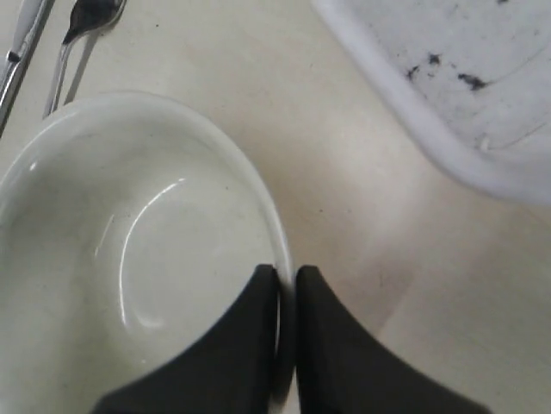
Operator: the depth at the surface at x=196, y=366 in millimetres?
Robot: Roughly 67 millimeters.
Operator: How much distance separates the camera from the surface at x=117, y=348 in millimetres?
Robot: 164 millimeters.
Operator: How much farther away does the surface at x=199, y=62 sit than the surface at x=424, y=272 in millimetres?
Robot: Around 31 millimeters deeper.
